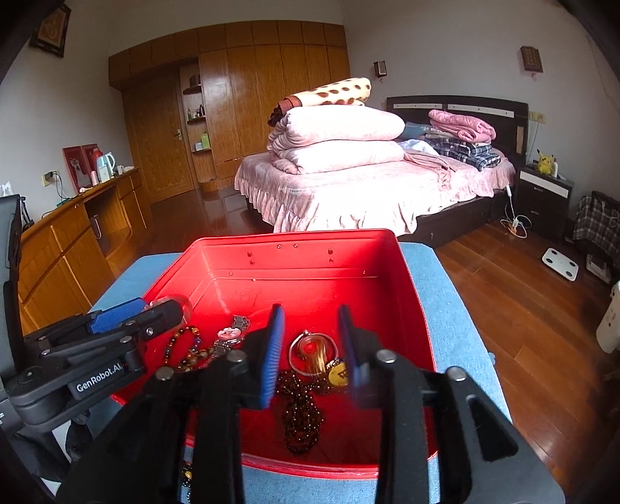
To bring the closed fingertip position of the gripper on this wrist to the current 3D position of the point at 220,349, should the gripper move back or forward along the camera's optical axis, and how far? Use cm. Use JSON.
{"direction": "forward", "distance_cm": 6.8}

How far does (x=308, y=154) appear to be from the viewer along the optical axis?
100.2cm

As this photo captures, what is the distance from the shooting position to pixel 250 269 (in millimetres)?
308

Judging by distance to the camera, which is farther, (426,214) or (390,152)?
(390,152)

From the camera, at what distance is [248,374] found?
7.5 centimetres

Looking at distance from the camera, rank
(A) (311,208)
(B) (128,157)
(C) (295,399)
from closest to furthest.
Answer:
1. (C) (295,399)
2. (A) (311,208)
3. (B) (128,157)

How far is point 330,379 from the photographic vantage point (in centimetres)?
17.2

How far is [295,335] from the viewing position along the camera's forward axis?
22.9 cm

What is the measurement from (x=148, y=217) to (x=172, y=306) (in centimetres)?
247.8

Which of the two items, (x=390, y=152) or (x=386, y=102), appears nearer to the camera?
(x=390, y=152)

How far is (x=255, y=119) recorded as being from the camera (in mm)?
2868

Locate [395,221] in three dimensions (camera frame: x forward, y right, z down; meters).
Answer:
(0.954, 0.357, -0.140)

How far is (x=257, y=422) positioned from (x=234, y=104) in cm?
344.1

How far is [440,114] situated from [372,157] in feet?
2.598

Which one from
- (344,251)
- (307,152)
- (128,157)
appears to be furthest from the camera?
(128,157)

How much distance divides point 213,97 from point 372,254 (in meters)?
3.336

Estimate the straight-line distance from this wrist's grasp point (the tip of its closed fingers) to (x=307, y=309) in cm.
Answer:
13.3

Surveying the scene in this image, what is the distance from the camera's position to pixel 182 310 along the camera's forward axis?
0.493 feet

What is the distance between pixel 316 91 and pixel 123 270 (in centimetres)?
152.8

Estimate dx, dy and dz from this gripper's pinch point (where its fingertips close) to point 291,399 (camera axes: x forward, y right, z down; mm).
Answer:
(34, -16, 78)

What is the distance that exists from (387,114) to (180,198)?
3184mm

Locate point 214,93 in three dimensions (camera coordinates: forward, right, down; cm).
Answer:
(245.0, -128.9, -214.8)

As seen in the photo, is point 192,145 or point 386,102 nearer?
point 386,102

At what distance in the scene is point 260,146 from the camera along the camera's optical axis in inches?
121.24

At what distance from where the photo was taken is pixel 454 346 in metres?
0.186

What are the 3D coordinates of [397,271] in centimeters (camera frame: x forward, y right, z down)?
(21.3, 8.2, 1.6)

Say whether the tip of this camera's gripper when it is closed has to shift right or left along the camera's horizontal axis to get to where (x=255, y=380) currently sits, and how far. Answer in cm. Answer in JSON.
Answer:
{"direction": "left", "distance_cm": 2.0}
